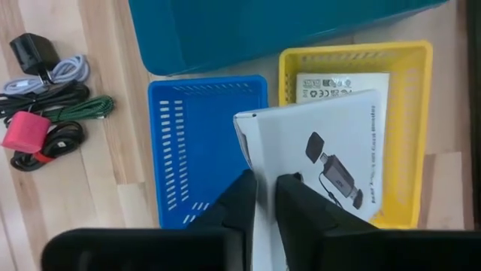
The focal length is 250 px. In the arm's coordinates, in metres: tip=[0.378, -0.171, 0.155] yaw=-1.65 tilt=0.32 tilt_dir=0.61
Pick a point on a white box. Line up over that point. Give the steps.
White box: at (323, 153)
Spot straight below the gripper: (283, 138)
Gap right in the image ~ 0.028 m
Gap up in the image ~ 0.007 m, ignoring height (the point only appears below the landing spot because of the viewpoint)
Image right, in the arm's axes = (cos(yaw), sin(yaw)) = (cos(-1.65), sin(-1.65)) = (-0.079, -0.997)
Image up, in the arm's axes = (-sin(yaw), cos(yaw)) = (0.997, -0.079)
Move = gap right * image right + gap up * image up = 0.028 * (-0.079, -0.997) + 0.007 * (0.997, -0.079) = (0.005, -0.028) m
Target = tip + move = (0.378, -0.171) + (0.005, -0.028) = (0.383, -0.199) m
Length of the move = sqrt(0.005**2 + (-0.028)**2) = 0.028 m
Lined up before moving (within 0.02 m)? 0.028 >= 0.02, so no
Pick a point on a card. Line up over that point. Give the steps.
Card: at (342, 85)
Spot straight below the gripper: (283, 138)
Gap right in the image ~ 0.055 m
Gap up in the image ~ 0.055 m
Image right, in the arm's axes = (cos(yaw), sin(yaw)) = (cos(-1.65), sin(-1.65)) = (-0.079, -0.997)
Image up, in the arm's axes = (-sin(yaw), cos(yaw)) = (0.997, -0.079)
Move = gap right * image right + gap up * image up = 0.055 * (-0.079, -0.997) + 0.055 * (0.997, -0.079) = (0.050, -0.059) m
Target = tip + move = (0.378, -0.171) + (0.050, -0.059) = (0.428, -0.230) m
Length of the move = sqrt(0.050**2 + (-0.059)**2) = 0.077 m
Lined up before moving (within 0.02 m)? 0.077 >= 0.02, so no
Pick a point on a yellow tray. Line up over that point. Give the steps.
Yellow tray: at (417, 129)
Spot straight below the gripper: (283, 138)
Gap right in the image ~ 0.109 m
Gap up in the image ~ 0.016 m
Image right, in the arm's axes = (cos(yaw), sin(yaw)) = (cos(-1.65), sin(-1.65)) = (-0.079, -0.997)
Image up, in the arm's axes = (-sin(yaw), cos(yaw)) = (0.997, -0.079)
Move = gap right * image right + gap up * image up = 0.109 * (-0.079, -0.997) + 0.016 * (0.997, -0.079) = (0.007, -0.110) m
Target = tip + move = (0.378, -0.171) + (0.007, -0.110) = (0.385, -0.281) m
Length of the move = sqrt(0.007**2 + (-0.110)**2) = 0.110 m
Lined up before moving (within 0.02 m)? 0.110 >= 0.02, so no
